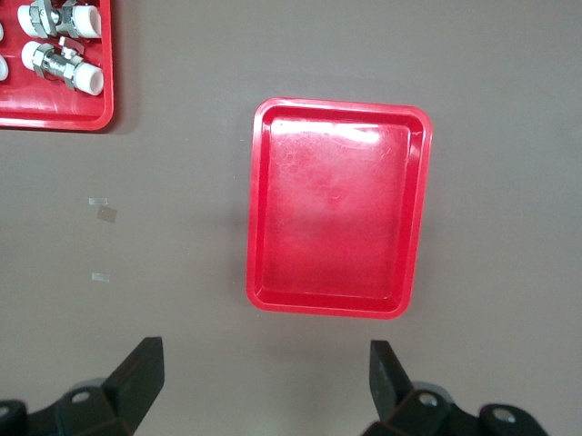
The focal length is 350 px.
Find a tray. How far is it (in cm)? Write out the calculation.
Position in the image: (340, 167)
Edges: (330, 314), (344, 102)
Size in pixels = √((344 − 330)² + (314 − 102)²) = 212 px
Physical size ≈ 32.8 cm
Depth = focal length × physical size ÷ size in pixels = 350 × 32.8 ÷ 212 = 54.2 cm
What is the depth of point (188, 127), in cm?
55.0
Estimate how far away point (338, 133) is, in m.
0.54
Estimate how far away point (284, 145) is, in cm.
54.9
